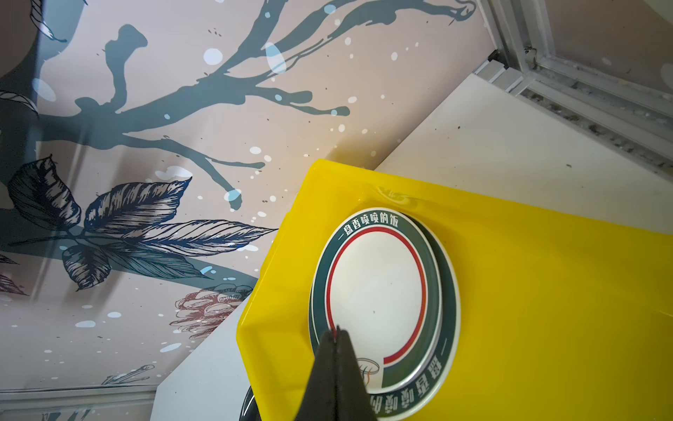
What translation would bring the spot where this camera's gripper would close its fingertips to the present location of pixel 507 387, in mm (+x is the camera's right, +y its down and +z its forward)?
(130, 76, 82)

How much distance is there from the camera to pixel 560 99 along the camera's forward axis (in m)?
0.241

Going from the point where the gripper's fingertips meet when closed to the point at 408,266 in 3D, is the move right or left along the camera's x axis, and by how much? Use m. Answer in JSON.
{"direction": "right", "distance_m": 0.077}

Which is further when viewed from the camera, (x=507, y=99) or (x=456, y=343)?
(x=507, y=99)

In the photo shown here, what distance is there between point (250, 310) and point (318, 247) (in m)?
0.117

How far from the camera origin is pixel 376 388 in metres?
0.226

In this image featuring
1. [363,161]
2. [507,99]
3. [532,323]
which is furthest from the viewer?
[363,161]

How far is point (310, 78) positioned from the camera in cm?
28.7

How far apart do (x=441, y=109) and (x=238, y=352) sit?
543 millimetres

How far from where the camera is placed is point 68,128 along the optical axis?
0.269 meters

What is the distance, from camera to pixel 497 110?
262mm

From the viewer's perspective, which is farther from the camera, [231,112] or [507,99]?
[231,112]

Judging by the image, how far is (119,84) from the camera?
252 millimetres

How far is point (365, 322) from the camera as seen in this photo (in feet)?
0.883

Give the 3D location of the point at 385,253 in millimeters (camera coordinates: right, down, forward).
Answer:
(57, 50, 268)

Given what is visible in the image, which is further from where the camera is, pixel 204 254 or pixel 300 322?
pixel 204 254

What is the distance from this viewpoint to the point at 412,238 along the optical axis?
0.241 m

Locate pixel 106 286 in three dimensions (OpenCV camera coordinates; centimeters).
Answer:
(-43.3, 14.1, 44.6)

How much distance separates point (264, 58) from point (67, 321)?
2.093 ft

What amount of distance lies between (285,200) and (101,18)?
275mm

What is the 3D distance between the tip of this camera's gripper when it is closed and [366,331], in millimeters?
190

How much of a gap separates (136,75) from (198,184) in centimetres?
14.1

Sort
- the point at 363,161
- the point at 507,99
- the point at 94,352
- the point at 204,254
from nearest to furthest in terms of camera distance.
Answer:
the point at 507,99 → the point at 363,161 → the point at 204,254 → the point at 94,352

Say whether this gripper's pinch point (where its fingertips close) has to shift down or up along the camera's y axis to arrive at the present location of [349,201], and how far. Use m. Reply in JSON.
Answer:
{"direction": "up", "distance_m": 0.057}

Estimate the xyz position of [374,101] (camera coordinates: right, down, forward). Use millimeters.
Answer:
(53, -134, 323)

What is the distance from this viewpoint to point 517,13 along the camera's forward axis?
0.260 metres

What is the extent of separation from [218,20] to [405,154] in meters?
0.260
